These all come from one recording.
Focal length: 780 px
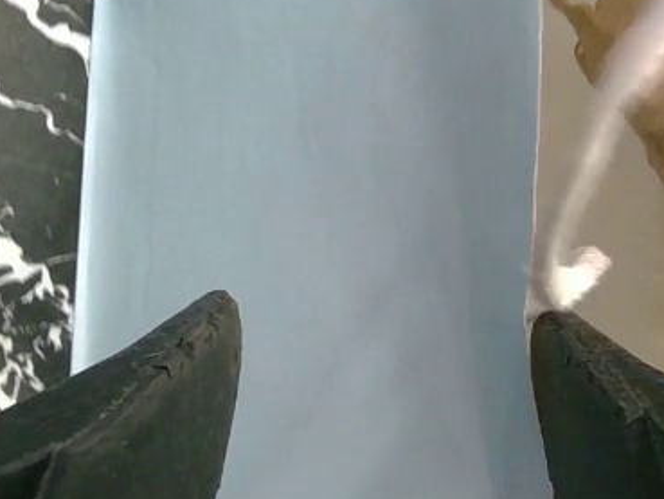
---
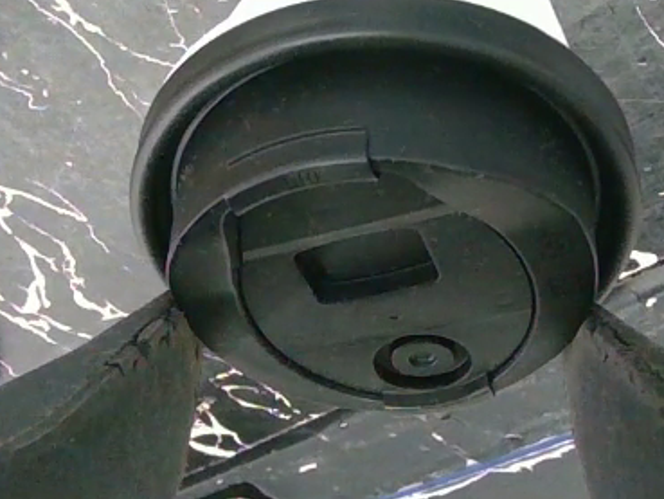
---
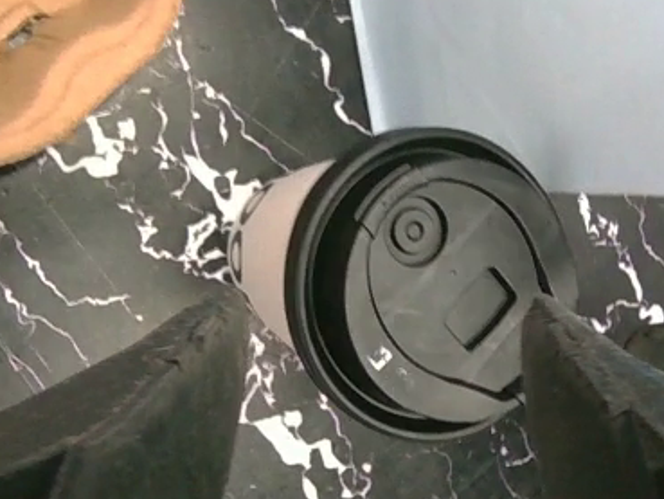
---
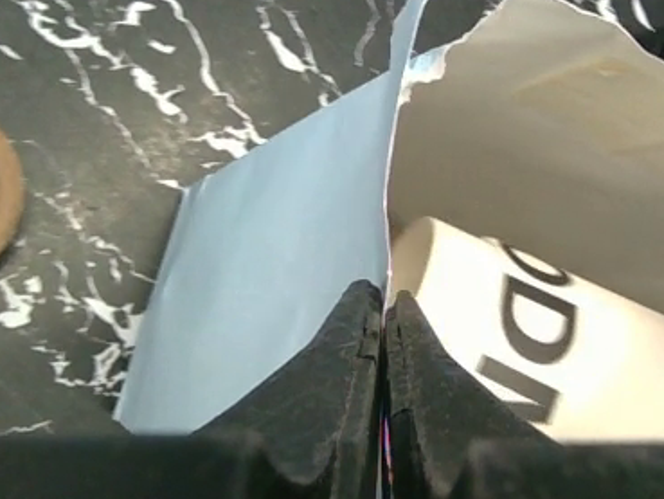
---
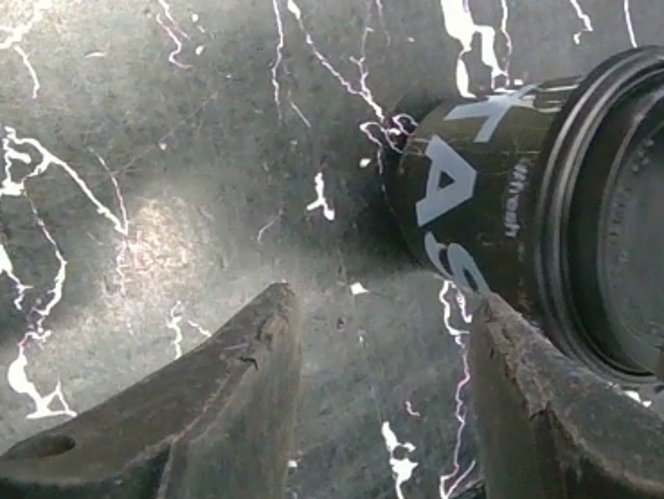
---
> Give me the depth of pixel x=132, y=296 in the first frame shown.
approx. 31.5 centimetres
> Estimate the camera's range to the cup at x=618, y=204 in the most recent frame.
approx. 17.7 centimetres
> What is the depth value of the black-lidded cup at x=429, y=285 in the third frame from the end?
approx. 20.4 centimetres
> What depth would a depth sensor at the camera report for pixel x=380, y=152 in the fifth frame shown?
approx. 26.3 centimetres
